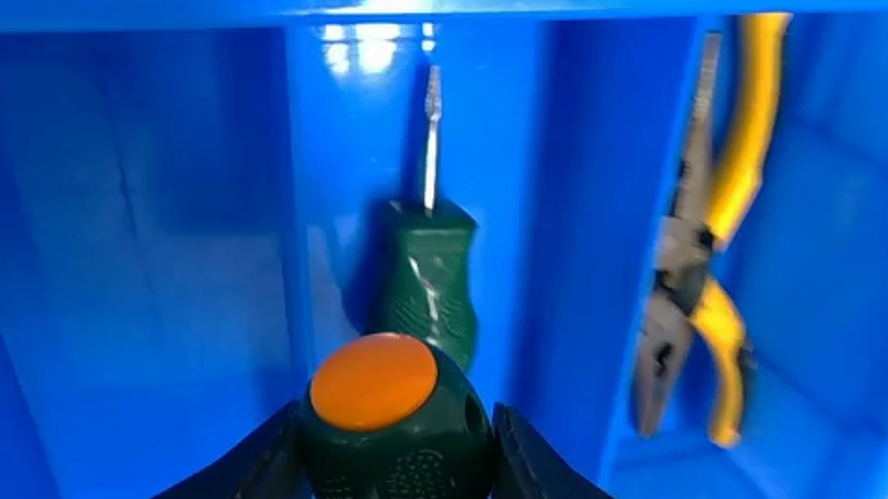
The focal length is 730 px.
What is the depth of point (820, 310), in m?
0.23
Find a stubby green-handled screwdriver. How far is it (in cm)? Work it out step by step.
Pixel: (423, 303)
Endpoints: (386, 208), (472, 221)
Size in the image = √((472 - 386)² + (221 - 208)²) = 87 px
Actual size ≈ 2.5 cm
Depth = focal length · actual size / size in the image = 730 · 2.5 / 87 = 21.0 cm
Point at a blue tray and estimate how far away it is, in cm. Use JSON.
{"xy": [123, 136], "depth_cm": 18.0}
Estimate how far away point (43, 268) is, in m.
0.19
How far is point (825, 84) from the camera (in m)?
0.21
